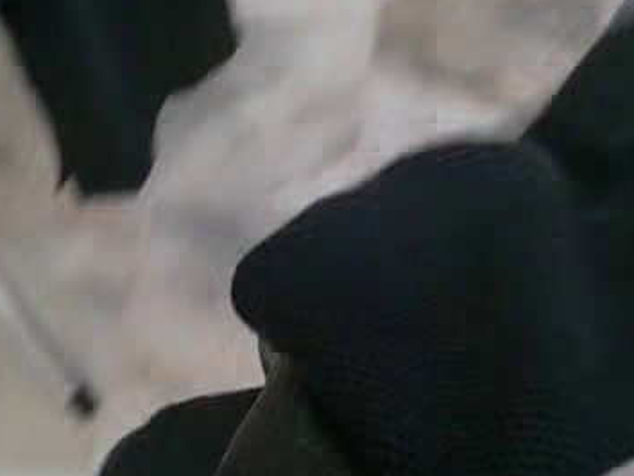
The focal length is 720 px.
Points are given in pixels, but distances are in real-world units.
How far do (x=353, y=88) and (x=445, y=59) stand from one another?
5.17 inches

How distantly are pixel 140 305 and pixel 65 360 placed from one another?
108mm

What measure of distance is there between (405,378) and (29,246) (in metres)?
0.937

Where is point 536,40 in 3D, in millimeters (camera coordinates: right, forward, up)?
(300, 988, 269)

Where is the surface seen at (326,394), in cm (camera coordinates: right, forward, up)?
(0.1, 5.9, -1.3)

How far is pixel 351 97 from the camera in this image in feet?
3.199

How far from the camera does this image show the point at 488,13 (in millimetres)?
1016

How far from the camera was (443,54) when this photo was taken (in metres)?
0.994

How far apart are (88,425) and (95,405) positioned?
23 millimetres

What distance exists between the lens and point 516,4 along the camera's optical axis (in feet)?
3.341

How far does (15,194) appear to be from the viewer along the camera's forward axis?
0.952m

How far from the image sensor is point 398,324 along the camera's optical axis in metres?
0.062

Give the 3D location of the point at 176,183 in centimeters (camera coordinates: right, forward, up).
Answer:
(-18.1, 94.0, 7.0)

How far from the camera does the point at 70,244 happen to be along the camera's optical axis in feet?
3.000

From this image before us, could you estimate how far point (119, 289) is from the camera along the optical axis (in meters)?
0.884

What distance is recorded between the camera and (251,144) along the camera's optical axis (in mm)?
956

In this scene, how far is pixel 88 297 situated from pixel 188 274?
0.414 feet
